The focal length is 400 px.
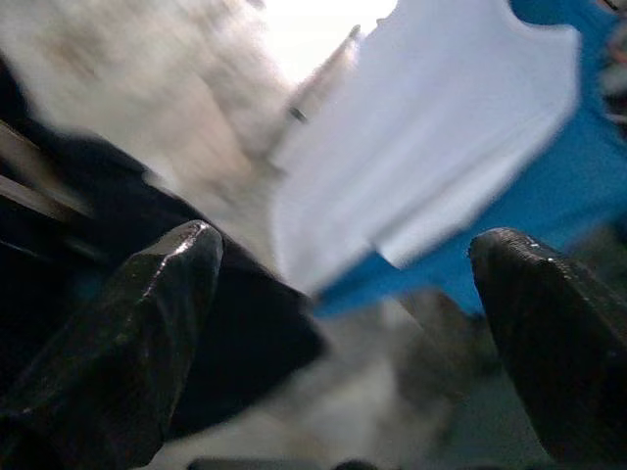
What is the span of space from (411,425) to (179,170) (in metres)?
0.826

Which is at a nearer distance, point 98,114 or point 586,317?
point 586,317

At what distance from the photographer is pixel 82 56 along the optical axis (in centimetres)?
100.2

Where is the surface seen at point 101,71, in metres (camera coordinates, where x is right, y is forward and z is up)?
(-0.539, 1.006, 0.402)

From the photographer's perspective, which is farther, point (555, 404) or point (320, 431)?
point (320, 431)

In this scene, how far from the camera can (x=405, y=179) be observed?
0.649 metres

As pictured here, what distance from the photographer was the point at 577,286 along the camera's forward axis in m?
0.068

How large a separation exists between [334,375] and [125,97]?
33.71 inches

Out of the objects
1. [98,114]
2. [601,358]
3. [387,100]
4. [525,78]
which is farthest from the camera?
[98,114]

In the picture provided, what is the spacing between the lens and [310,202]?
867mm

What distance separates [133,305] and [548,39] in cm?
59.4

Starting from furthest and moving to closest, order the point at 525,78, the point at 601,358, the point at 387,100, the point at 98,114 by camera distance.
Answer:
the point at 98,114 → the point at 387,100 → the point at 525,78 → the point at 601,358

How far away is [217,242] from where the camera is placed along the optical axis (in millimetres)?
103

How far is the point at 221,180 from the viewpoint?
1019 mm

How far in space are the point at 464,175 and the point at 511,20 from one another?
0.215 meters

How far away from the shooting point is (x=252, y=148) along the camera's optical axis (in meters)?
1.121

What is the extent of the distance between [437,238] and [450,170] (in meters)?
0.101

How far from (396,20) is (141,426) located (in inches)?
30.87

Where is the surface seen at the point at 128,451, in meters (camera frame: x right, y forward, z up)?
(-0.030, 0.065, -0.036)

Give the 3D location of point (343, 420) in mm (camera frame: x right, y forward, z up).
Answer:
(67, 879, -424)

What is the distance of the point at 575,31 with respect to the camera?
1.557ft

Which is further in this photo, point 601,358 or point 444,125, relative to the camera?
point 444,125

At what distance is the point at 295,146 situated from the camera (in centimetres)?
93.3
